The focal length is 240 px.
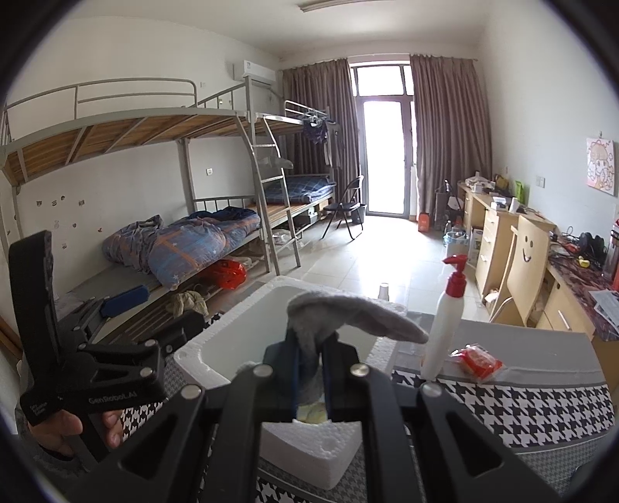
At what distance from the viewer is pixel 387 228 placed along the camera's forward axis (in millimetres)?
3181

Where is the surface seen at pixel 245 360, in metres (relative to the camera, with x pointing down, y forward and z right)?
(0.111, 0.250, -0.075)

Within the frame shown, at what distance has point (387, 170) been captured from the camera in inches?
132.17

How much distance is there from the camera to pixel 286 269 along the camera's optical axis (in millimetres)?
2296

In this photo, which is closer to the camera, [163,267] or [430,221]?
[163,267]

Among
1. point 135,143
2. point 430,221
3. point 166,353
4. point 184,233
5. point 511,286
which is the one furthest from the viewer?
point 430,221

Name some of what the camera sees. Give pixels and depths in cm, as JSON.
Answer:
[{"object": "grey sock", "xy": [348, 309], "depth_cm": 9.6}, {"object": "red packet", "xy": [477, 361], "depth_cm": 28.2}]

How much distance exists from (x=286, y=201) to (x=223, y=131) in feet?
3.855

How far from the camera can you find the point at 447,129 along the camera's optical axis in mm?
2561

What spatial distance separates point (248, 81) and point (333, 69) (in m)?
2.206

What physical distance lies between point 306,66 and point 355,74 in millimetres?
828

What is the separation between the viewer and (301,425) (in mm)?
126

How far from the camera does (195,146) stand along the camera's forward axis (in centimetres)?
221.3

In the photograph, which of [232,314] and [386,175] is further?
[386,175]

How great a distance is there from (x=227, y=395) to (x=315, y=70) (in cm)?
427.5

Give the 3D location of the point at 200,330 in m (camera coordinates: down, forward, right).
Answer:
(0.048, 0.153, -0.078)

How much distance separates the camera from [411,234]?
2910mm

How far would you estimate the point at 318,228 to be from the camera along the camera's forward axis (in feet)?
10.765
